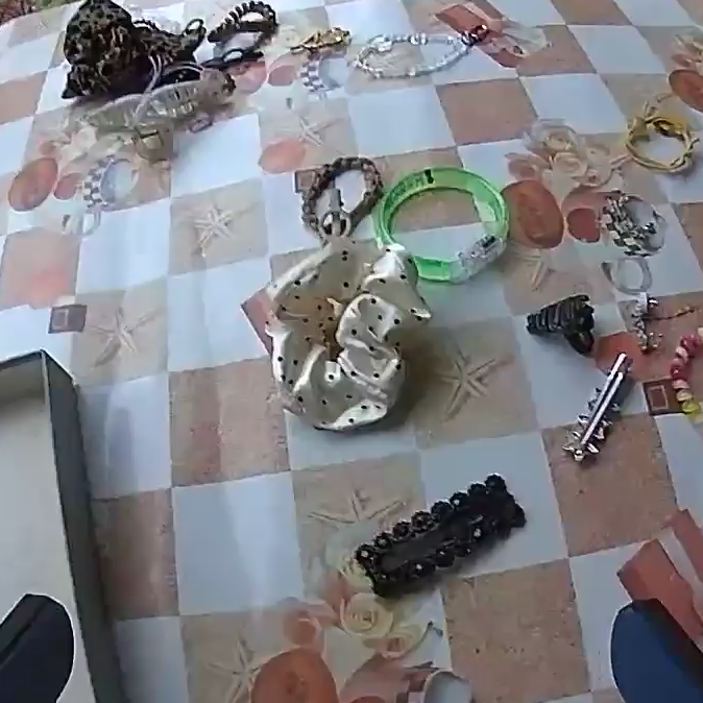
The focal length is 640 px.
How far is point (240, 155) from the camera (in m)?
0.415
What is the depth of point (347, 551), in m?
0.312
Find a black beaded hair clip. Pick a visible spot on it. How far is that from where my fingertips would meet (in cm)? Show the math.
Where the fingertips would meet: pixel (338, 584), depth ≈ 13.1 cm
Black beaded hair clip: pixel (467, 520), depth ≈ 30.6 cm
Ahead = object depth - fingertip depth = 30.6 - 13.1 = 17.5 cm
Right of the fingertips ≈ 6.3 cm
Down from the fingertips ≈ 1.6 cm
Straight-line distance = √(ahead² + right² + down²) = √(17.5² + 6.3² + 1.6²) = 18.7 cm
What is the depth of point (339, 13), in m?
0.471
